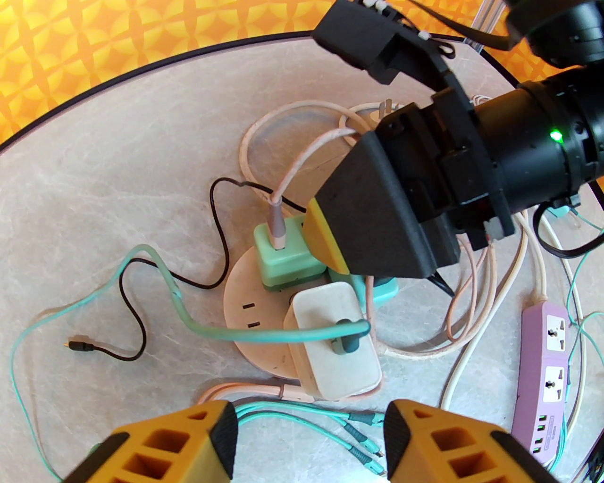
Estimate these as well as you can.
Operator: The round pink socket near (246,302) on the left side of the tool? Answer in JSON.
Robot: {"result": true}
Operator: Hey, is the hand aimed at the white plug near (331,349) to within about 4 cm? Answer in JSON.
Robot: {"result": true}
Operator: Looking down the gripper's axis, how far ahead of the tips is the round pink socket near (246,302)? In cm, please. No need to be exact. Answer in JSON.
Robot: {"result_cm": 10}
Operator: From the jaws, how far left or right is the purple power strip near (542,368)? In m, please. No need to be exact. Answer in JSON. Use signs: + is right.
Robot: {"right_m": 0.22}
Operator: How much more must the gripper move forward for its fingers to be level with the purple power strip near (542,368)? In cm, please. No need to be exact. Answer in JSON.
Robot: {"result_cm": 6}
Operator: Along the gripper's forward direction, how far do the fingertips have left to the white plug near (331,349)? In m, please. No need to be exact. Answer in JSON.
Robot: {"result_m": 0.04}
